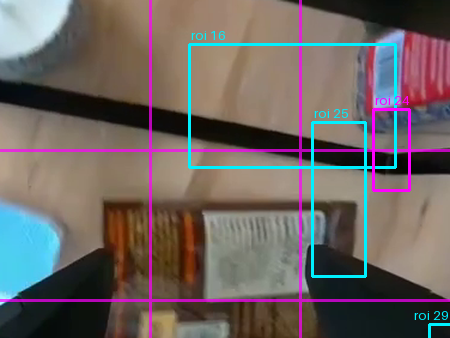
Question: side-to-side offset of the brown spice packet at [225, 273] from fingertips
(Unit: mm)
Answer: Right 12 millimetres.

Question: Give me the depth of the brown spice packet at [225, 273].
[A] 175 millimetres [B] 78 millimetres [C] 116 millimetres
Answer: [A]

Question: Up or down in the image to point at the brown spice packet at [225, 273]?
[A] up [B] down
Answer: [B]

